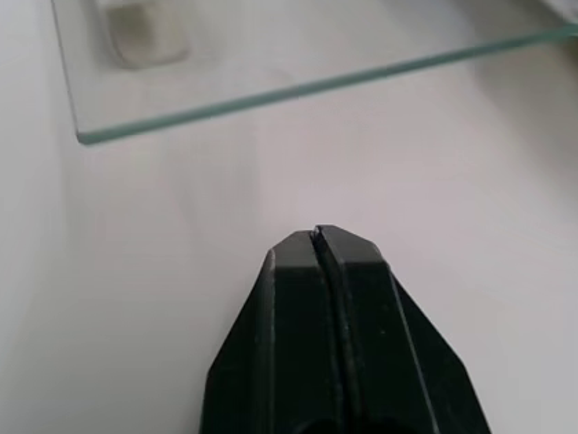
Need to know the nearer one: the spot at pixel (417,331) or the spot at pixel (165,199).
Answer:
Going with the spot at pixel (417,331).
Depth of the spot at pixel (238,211) from the viewer?
Answer:
4.6 inches, roughly.
How far is the spot at pixel (417,331) located from the spot at pixel (165,199)?
Answer:
~2.8 inches
